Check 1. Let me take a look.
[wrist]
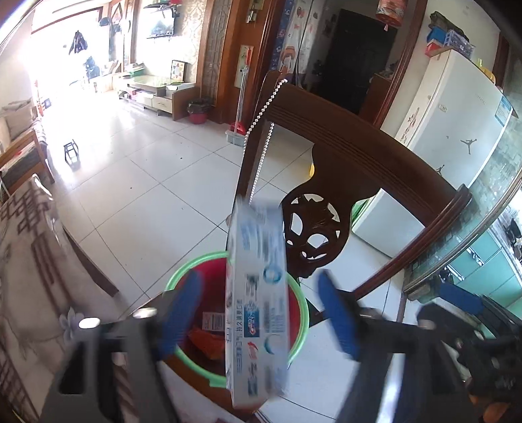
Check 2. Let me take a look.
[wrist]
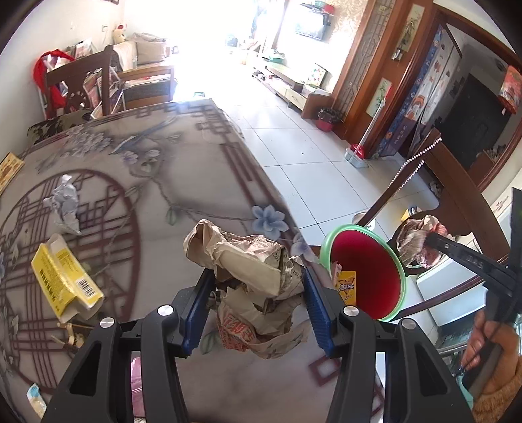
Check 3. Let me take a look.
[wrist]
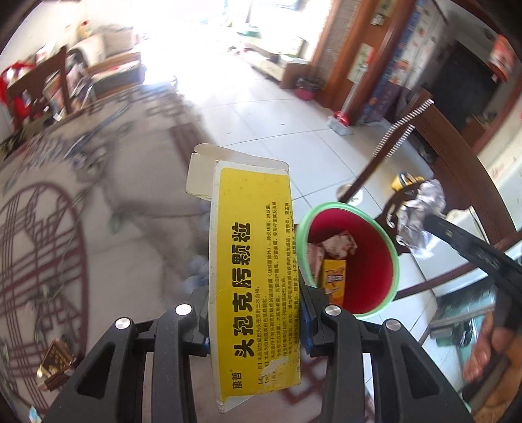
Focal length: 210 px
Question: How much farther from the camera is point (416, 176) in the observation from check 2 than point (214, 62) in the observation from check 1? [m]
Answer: 0.6 metres

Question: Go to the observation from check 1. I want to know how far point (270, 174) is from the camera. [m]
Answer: 1.7 metres

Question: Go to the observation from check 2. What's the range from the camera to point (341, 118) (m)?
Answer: 2.2 metres

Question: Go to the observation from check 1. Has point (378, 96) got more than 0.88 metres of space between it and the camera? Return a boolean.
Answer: true

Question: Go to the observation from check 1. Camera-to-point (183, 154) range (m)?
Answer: 1.7 metres

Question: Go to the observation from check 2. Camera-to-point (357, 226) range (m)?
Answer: 0.5 metres

